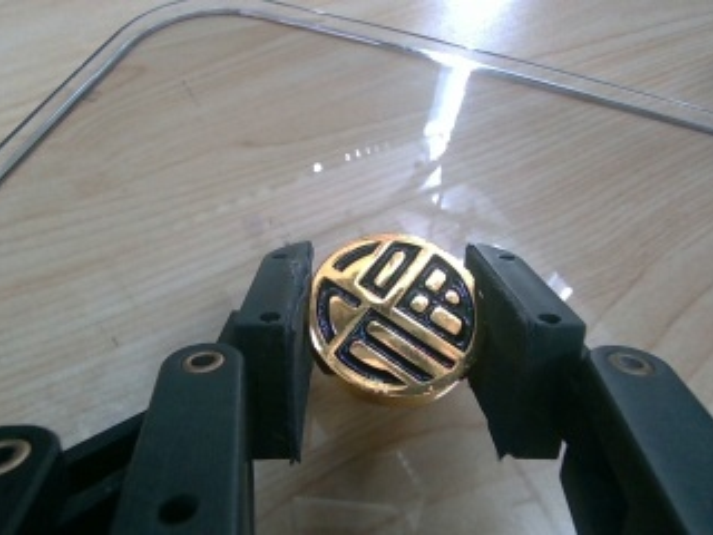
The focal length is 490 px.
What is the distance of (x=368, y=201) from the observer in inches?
5.66

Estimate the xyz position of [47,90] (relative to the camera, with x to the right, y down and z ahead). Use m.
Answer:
(-0.105, -0.060, 0.160)

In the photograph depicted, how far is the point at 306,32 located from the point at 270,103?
4.3cm

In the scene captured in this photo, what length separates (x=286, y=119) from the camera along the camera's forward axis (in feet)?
0.52

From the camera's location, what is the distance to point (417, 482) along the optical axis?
4.11 inches

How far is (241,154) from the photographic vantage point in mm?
150

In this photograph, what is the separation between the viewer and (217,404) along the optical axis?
0.201 feet

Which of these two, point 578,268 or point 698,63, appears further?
point 698,63

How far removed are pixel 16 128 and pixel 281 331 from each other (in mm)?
135

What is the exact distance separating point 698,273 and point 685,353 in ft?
0.09

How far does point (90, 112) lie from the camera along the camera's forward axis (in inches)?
6.13

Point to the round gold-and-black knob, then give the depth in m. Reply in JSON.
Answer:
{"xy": [395, 319], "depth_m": 0.085}

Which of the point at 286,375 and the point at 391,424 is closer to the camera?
the point at 286,375

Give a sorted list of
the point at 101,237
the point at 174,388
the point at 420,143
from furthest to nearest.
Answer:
1. the point at 420,143
2. the point at 101,237
3. the point at 174,388

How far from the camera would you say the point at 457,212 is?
14.3cm

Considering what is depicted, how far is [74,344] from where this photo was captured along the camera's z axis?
0.12m

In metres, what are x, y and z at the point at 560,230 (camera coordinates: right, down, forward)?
(0.059, -0.011, 0.143)

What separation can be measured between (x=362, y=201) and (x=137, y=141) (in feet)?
0.24
